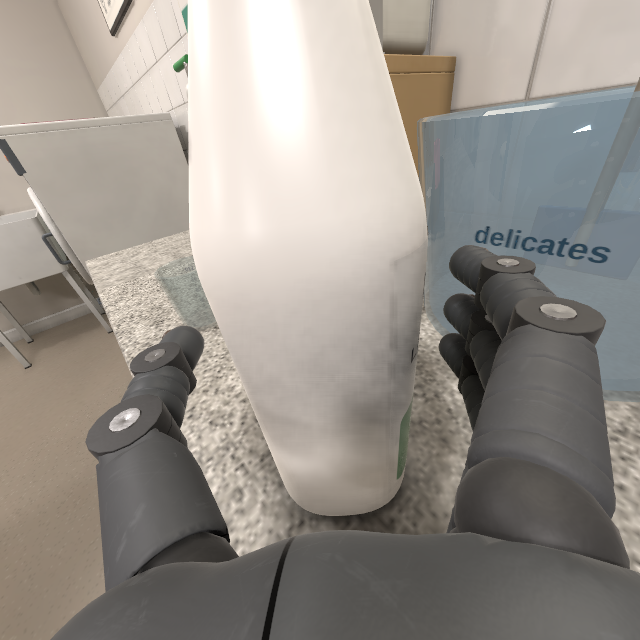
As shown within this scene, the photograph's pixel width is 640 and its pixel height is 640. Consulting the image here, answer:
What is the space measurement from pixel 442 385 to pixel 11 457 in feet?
6.46

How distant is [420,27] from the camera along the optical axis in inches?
15.05

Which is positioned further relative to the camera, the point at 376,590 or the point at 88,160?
the point at 88,160

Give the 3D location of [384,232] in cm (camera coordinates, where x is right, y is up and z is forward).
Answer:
(1.5, 2.1, 6.6)

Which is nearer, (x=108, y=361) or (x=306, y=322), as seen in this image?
(x=306, y=322)

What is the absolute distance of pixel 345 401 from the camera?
0.09 m

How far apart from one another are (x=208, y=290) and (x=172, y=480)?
0.05 m

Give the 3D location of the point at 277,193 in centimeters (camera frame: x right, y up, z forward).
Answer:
(-1.0, 2.8, 6.2)

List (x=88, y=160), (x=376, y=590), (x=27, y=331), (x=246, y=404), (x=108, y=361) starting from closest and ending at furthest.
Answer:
(x=376, y=590) < (x=246, y=404) < (x=88, y=160) < (x=108, y=361) < (x=27, y=331)

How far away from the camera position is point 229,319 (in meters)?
0.08

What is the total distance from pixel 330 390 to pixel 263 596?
0.205 feet

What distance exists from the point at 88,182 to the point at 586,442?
4.878 feet

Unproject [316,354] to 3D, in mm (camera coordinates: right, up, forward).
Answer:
(-1, -10, 81)

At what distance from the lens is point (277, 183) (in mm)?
61

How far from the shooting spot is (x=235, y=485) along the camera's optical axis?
17.2cm

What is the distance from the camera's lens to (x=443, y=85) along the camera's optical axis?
1.351 feet

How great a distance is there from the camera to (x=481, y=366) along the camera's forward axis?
0.10 metres

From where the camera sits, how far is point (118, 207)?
114.7cm

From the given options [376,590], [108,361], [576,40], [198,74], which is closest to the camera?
[376,590]

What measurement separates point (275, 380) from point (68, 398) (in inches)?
82.43

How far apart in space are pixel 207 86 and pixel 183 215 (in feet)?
4.83

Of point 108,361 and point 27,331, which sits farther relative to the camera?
point 27,331

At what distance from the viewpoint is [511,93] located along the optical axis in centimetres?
38.3
